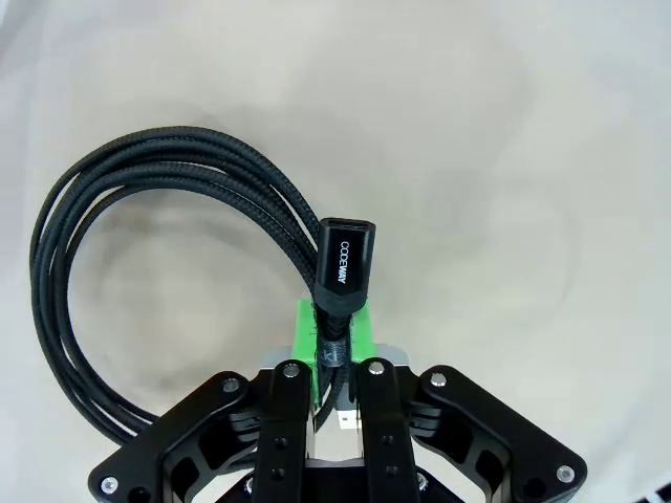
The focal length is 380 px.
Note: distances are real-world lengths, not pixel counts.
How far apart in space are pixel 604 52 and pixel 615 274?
0.470ft

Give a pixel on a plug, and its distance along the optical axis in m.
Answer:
(344, 266), 0.128 m

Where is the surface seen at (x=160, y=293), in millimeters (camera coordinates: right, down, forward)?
(-84, 18, 170)

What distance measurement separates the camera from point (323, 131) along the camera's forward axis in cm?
16.0

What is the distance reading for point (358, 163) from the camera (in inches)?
6.53

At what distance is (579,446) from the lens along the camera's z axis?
9.88 inches

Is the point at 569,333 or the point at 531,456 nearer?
the point at 531,456

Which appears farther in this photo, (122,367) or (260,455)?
(122,367)

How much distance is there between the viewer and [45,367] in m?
0.17

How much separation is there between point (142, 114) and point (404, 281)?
147 millimetres

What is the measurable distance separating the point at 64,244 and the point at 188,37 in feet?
0.35

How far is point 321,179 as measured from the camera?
16.6 cm

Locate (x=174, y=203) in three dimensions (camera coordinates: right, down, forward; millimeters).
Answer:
(-72, -24, 160)

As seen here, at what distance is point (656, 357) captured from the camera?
0.24 m

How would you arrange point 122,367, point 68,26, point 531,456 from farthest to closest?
point 122,367 → point 68,26 → point 531,456

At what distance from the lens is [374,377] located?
4.26 inches

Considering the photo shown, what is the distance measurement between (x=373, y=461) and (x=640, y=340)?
0.918ft

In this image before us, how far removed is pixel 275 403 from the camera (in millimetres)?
97
